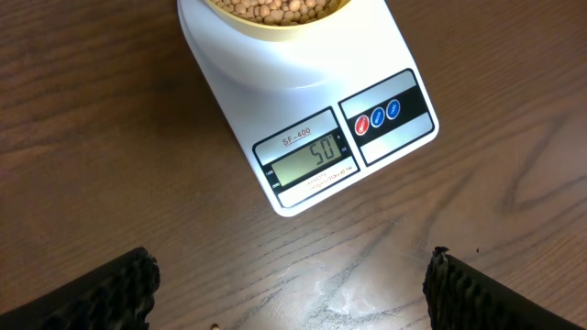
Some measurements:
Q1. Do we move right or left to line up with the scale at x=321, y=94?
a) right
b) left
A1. a

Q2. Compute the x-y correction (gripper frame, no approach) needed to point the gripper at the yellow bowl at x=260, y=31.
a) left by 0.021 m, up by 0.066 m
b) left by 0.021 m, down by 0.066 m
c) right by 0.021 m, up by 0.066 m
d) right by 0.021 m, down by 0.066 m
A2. a

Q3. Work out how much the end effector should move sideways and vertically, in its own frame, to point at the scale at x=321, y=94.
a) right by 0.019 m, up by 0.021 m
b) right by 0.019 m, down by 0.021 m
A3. a

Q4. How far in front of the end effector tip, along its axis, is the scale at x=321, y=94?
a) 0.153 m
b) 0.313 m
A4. a

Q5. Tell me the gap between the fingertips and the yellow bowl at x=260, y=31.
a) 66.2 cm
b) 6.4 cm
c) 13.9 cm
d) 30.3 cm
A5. c

